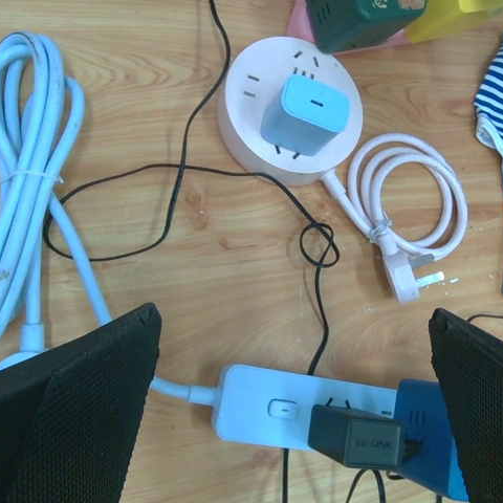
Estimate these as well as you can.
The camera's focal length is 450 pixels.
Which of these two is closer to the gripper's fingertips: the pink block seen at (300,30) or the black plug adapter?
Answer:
The black plug adapter
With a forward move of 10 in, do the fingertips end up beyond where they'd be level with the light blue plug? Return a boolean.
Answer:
True
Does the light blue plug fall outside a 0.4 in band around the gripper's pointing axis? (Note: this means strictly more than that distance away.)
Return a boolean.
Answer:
True
